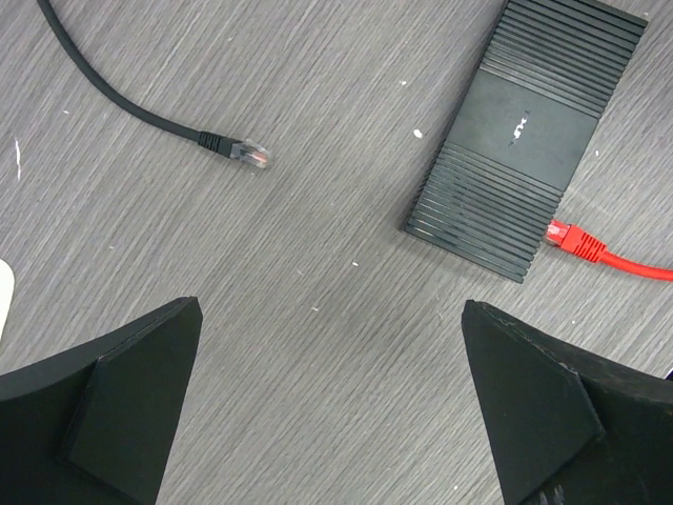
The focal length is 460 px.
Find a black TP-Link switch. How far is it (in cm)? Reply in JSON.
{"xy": [563, 41], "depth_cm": 21.8}
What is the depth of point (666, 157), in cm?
24.1
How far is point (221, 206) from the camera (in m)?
0.264
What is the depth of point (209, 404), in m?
0.270
